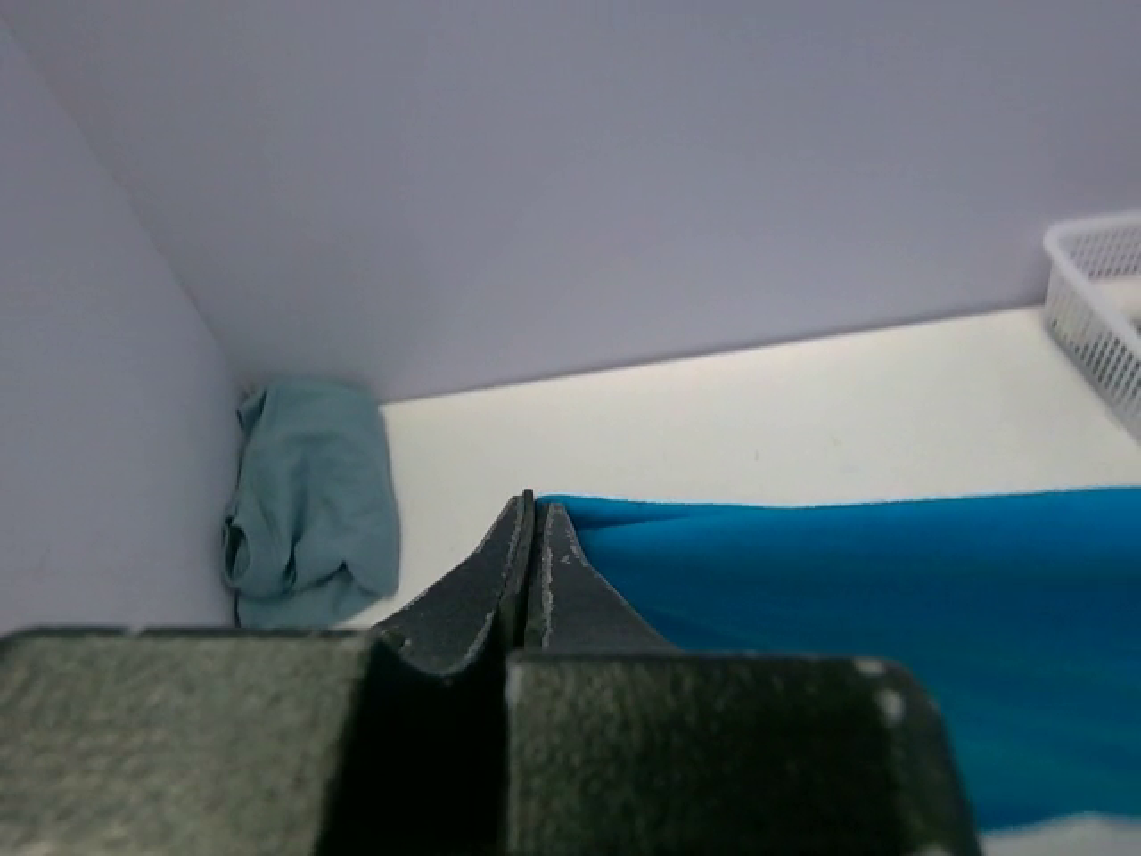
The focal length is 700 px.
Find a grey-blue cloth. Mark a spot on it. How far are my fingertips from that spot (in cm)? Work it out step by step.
Where the fingertips would meet: pixel (540, 515), depth ≈ 14.9 cm
Grey-blue cloth: pixel (311, 534), depth ≈ 64.5 cm
Ahead = object depth − fingertip depth = 64.5 − 14.9 = 49.6 cm
Right of the fingertips ≈ -23.2 cm
Down from the fingertips ≈ 7.6 cm
Straight-line distance = √(ahead² + right² + down²) = √(49.6² + (-23.2)² + 7.6²) = 55.3 cm
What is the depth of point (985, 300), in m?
0.798
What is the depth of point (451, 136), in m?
0.553
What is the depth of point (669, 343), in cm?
77.7
